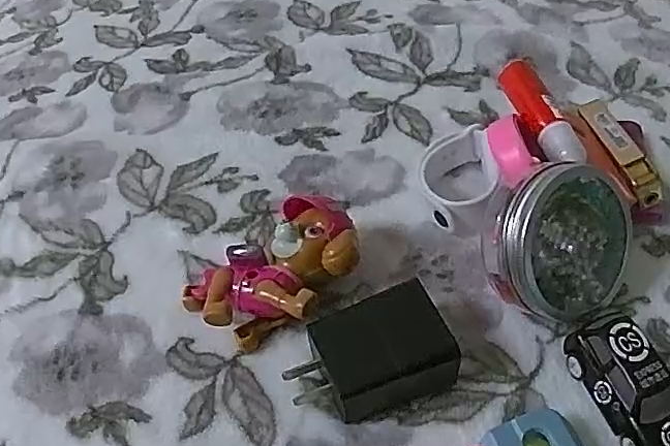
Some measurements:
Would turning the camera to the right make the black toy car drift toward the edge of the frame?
no

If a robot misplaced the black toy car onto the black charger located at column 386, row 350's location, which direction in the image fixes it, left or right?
right

